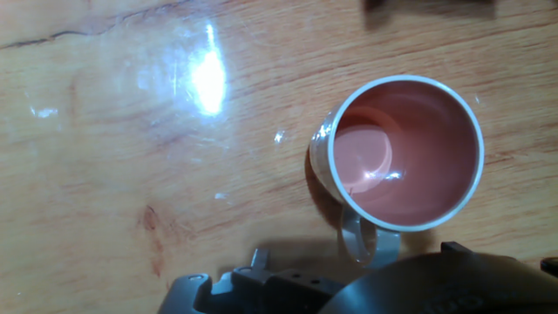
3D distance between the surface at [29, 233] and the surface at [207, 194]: 12.3cm
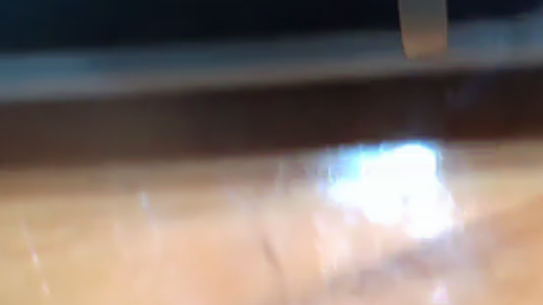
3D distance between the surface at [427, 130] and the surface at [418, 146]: 0.8cm
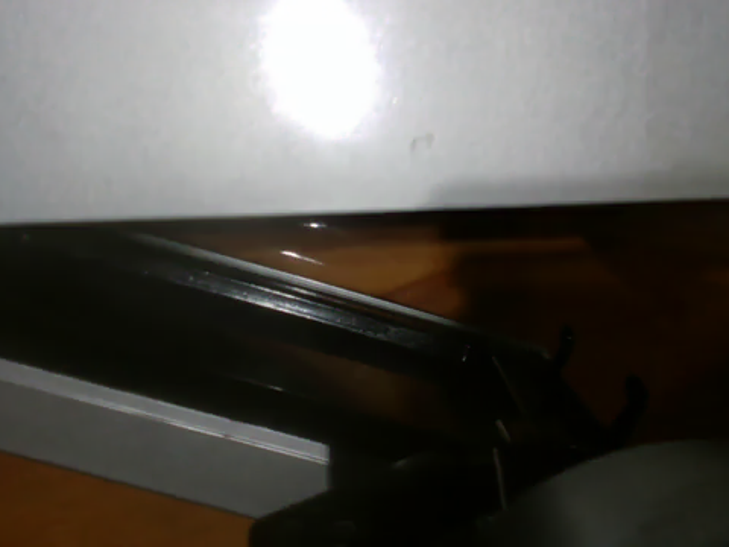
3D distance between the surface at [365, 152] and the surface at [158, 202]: 6.2cm
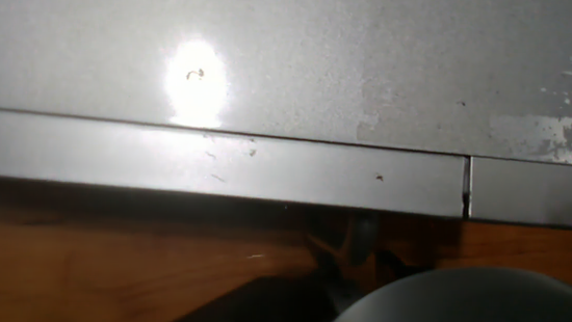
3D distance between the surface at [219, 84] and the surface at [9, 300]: 35.8cm
